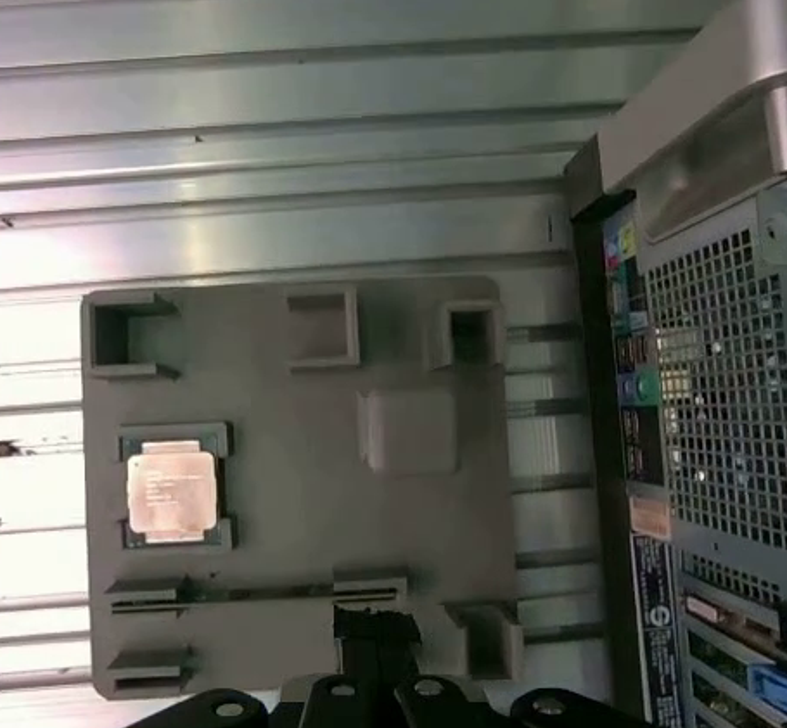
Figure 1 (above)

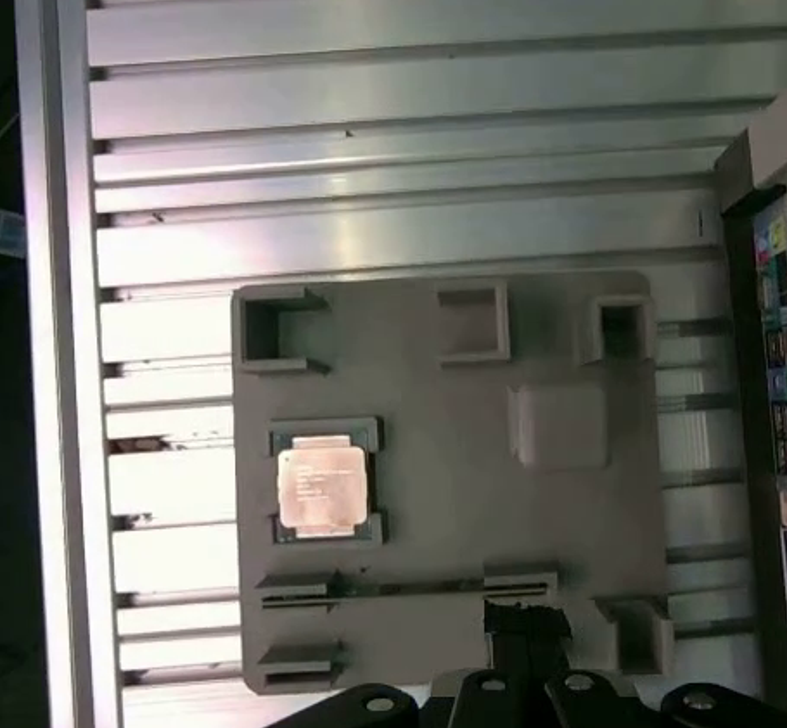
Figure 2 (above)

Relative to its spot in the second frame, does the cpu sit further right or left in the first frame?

Left.

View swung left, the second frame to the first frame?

No.

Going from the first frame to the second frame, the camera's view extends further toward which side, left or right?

Left.

